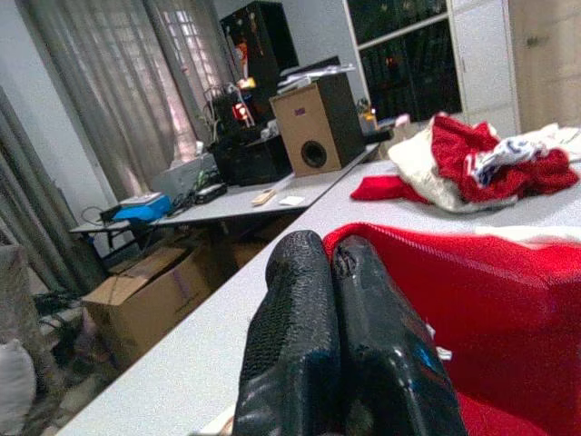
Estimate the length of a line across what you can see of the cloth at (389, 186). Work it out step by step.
True span ≈ 5.8 cm
Edges: (389, 198), (390, 176)
Apparent span = √((390 - 389)² + (198 - 176)²) = 22 px
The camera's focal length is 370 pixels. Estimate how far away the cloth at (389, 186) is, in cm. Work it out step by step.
Depth = focal length · true span / apparent span = 370 · 5.8 / 22 = 97.5 cm
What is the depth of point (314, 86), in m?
1.285
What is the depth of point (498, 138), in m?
0.880
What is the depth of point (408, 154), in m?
0.939
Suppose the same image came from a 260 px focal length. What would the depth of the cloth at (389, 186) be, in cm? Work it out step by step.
Depth = focal length · true span / apparent span = 260 · 5.8 / 22 = 68.5 cm
